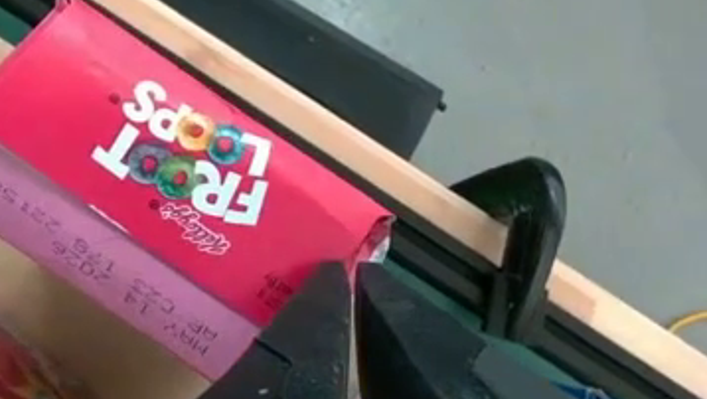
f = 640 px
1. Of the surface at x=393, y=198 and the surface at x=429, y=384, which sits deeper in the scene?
surface at x=393, y=198
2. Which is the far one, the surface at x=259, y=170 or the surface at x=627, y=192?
surface at x=627, y=192
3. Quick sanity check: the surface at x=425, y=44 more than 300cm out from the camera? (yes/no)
no
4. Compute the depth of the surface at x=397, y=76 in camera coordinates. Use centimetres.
116.3
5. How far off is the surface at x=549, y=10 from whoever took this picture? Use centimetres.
132.3
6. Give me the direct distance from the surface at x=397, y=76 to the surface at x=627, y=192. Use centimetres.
51.0
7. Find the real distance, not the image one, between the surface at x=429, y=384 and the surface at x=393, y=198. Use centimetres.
21.4
